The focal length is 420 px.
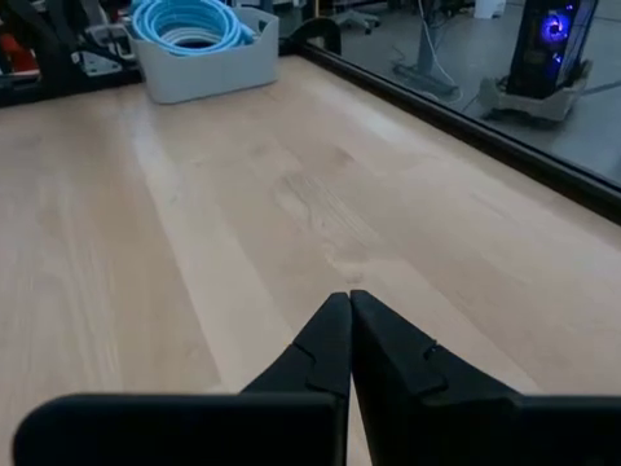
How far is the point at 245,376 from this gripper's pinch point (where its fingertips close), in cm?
13.5

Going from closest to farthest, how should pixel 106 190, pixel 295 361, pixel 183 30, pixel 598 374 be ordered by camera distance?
pixel 295 361 < pixel 598 374 < pixel 106 190 < pixel 183 30

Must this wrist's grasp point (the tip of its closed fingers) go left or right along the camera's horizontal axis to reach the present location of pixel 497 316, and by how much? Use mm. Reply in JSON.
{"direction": "right", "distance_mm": 101}

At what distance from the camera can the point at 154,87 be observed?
0.543 m

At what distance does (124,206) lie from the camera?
36.1 cm

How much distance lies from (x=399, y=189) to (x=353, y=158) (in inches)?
2.74

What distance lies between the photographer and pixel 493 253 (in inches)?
11.59

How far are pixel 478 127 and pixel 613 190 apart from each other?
141 mm

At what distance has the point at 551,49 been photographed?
227.7cm

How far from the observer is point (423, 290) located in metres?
0.268

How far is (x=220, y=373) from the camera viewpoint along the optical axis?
0.738 ft

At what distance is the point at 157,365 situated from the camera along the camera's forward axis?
0.230 meters

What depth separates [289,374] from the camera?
6.3cm

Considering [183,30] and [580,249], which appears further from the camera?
[183,30]

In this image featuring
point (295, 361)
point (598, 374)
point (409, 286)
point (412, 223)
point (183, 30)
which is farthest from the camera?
point (183, 30)

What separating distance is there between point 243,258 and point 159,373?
0.101m

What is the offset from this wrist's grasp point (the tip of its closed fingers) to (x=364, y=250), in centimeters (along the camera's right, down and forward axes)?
(2.9, -0.6, 19.3)

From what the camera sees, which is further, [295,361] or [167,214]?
[167,214]

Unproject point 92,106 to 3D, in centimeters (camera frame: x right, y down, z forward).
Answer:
(-29.4, -17.0, 56.1)

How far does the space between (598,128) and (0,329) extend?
3042 millimetres

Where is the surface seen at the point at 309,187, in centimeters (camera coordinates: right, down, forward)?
(-0.1, -4.1, 37.5)

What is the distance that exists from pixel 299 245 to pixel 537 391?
6.79 inches

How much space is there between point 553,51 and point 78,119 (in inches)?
99.33

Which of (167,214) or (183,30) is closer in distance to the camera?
(167,214)

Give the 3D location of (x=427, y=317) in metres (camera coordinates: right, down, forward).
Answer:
(0.070, 0.051, 0.251)

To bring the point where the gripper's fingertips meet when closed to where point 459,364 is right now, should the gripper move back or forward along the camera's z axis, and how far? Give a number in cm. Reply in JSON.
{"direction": "back", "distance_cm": 4.3}

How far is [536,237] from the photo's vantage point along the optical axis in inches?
12.03
